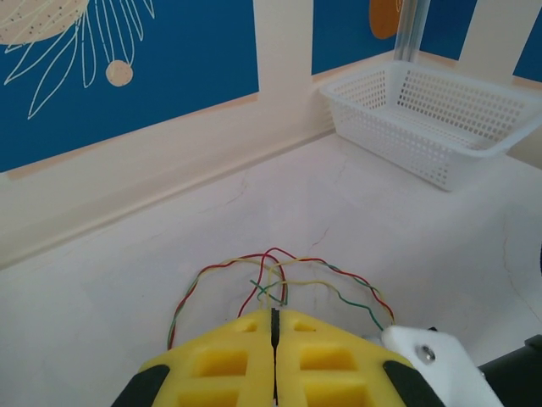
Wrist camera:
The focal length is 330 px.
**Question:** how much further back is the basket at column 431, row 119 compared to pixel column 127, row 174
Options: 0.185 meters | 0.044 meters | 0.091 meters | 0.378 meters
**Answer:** 0.185 meters

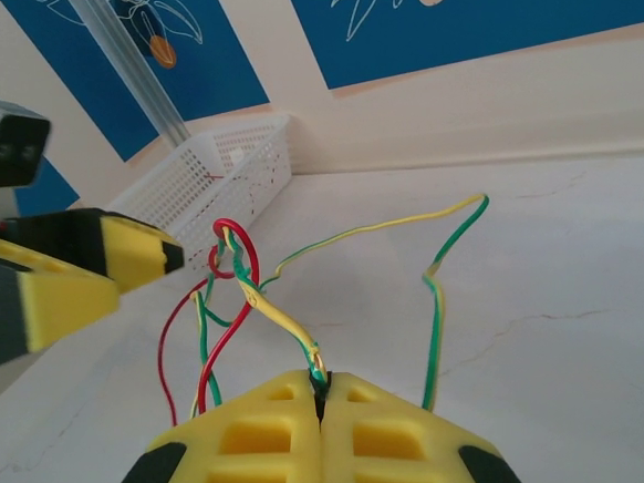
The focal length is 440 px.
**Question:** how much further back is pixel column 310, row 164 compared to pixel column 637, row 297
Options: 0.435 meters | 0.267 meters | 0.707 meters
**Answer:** 0.435 meters

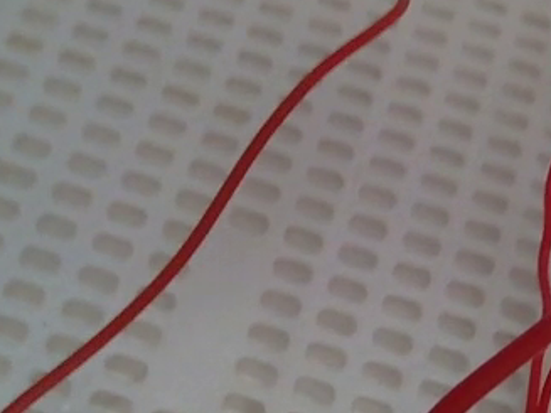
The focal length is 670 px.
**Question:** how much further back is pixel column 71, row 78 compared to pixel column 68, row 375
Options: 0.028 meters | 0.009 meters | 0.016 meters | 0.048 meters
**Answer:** 0.028 meters

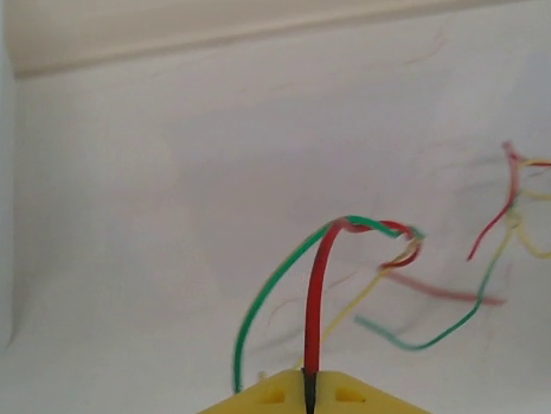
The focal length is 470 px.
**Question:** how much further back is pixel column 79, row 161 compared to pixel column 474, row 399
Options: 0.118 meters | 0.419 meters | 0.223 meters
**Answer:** 0.118 meters

